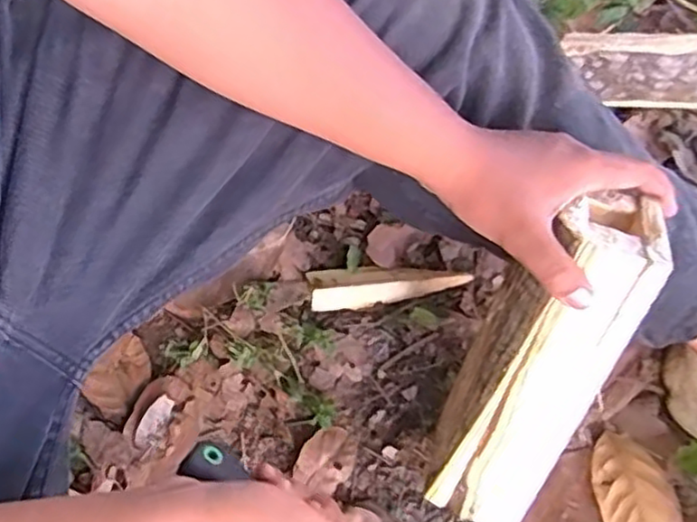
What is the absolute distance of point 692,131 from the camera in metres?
0.78

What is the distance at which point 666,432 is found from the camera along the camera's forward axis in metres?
0.67

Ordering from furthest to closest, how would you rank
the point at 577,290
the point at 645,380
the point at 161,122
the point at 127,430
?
the point at 645,380 → the point at 127,430 → the point at 577,290 → the point at 161,122

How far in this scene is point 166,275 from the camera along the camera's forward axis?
16.34 inches

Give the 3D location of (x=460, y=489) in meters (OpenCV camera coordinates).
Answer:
(0.085, 0.183, 0.571)

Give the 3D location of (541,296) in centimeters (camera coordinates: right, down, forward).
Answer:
(11.8, 2.3, 46.9)

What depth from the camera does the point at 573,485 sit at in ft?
2.09

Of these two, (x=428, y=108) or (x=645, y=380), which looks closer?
(x=428, y=108)

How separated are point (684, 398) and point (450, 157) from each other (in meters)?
0.37

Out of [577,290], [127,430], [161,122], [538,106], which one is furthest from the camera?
[127,430]

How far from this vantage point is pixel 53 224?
0.37m

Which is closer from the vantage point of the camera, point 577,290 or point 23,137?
point 23,137

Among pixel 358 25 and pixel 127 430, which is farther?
pixel 127 430

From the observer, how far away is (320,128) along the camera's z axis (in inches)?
16.25

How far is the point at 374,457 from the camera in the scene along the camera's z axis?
0.63 meters

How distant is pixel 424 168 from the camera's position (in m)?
0.44

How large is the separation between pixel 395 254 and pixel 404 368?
0.374 feet

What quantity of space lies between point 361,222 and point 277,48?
356mm

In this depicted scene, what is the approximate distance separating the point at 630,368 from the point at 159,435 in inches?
16.96

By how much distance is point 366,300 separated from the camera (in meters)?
0.67

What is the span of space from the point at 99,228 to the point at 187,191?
2.32 inches

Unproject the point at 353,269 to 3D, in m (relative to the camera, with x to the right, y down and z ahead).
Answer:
(0.002, 0.008, 0.679)

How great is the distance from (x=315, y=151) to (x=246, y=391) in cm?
27.8
